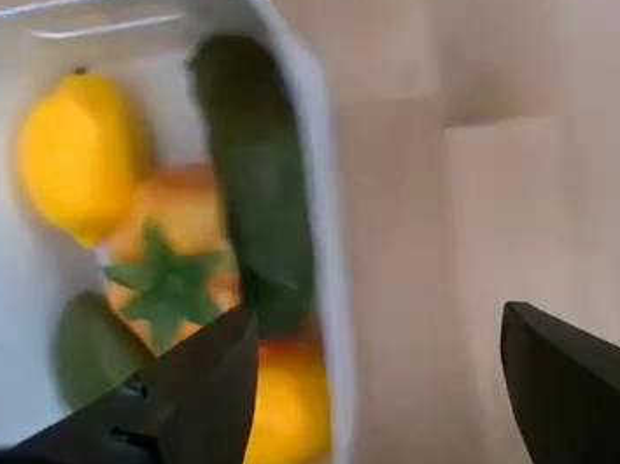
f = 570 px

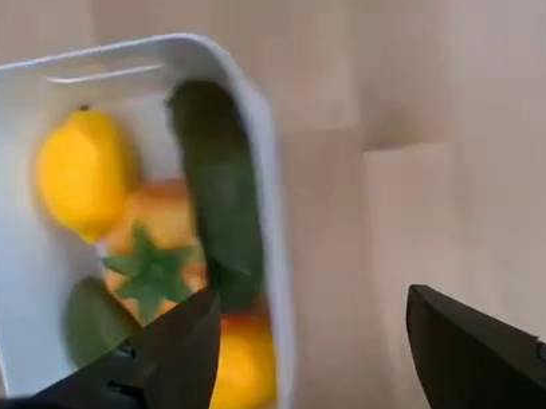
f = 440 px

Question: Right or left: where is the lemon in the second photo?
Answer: Left

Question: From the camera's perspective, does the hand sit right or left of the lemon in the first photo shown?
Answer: Right

